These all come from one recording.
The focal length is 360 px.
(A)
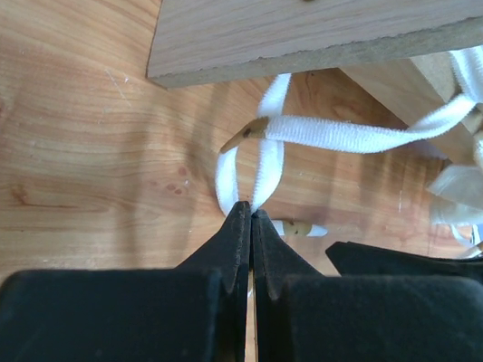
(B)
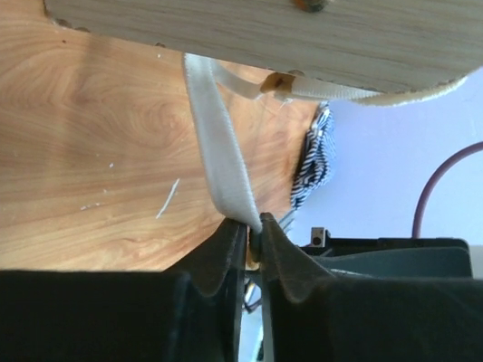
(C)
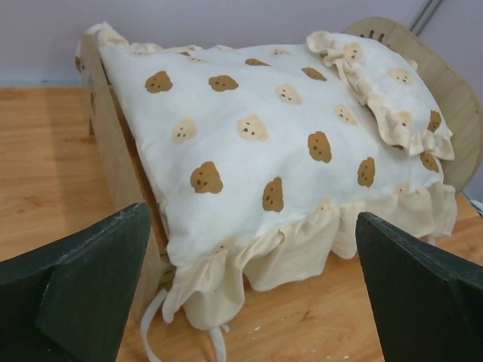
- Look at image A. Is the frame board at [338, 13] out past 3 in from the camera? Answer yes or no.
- yes
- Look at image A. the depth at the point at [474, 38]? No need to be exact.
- 3 in
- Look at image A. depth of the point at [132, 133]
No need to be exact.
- 7 in
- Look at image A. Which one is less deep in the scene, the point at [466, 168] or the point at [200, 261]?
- the point at [200, 261]
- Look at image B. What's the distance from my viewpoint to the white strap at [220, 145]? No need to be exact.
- 5 in
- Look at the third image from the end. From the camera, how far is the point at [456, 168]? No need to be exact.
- 10 in
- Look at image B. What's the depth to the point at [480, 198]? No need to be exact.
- 29 in
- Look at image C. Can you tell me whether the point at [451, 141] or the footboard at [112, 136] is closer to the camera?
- the footboard at [112, 136]
